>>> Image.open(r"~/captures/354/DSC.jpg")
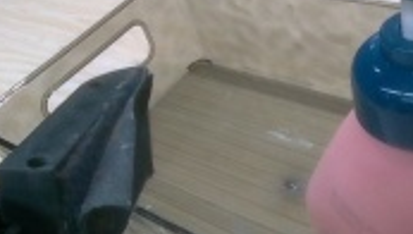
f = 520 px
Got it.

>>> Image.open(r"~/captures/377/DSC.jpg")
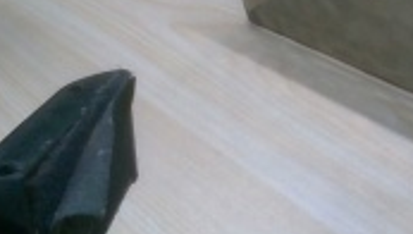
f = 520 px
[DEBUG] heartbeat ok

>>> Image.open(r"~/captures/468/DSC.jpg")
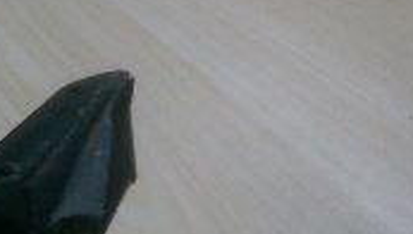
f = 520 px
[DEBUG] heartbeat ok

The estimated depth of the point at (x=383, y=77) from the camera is 18 centimeters.
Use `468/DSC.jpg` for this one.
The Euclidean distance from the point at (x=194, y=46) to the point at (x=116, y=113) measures 13 centimeters.
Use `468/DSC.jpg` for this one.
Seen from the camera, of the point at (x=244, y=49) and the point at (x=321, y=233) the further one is the point at (x=244, y=49).
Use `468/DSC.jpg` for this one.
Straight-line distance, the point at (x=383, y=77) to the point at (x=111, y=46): 12 centimeters.
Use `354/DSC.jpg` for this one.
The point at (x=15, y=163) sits 7 centimeters from the camera.
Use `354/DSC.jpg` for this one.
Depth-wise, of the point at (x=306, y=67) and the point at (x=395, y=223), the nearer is the point at (x=395, y=223).
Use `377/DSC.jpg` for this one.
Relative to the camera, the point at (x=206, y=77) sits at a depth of 29 centimeters.
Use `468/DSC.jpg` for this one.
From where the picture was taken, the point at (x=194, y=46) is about 22 centimeters away.
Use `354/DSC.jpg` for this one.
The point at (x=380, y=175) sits 14 centimeters from the camera.
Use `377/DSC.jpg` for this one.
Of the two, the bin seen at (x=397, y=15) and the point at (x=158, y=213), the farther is the point at (x=158, y=213).
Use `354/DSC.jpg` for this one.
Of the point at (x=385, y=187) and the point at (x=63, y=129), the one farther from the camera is the point at (x=385, y=187).
